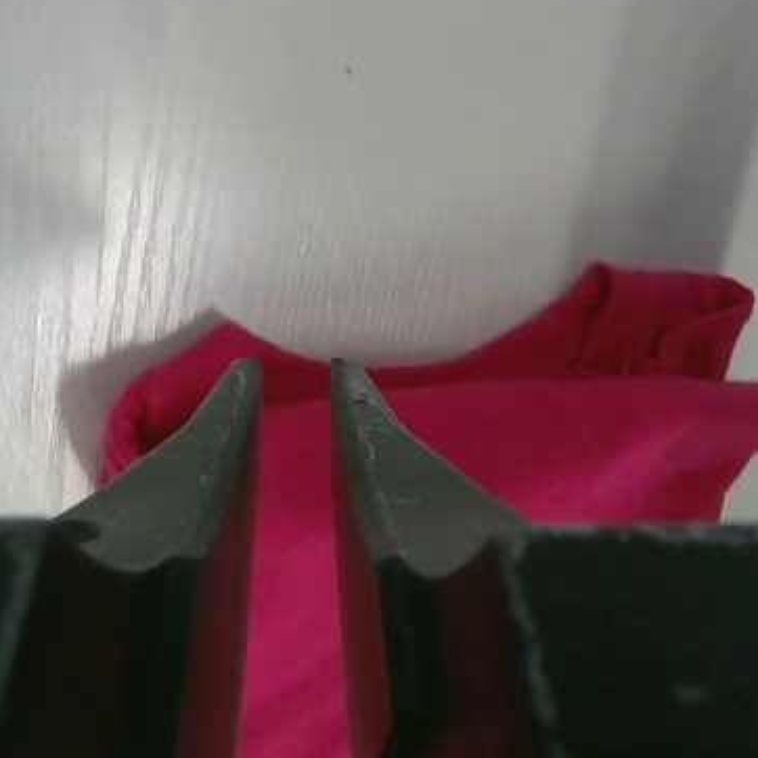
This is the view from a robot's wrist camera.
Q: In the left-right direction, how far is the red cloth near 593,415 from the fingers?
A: Roughly 9.0 centimetres right.
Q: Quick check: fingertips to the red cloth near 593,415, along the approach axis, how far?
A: Around 4.5 centimetres to go.
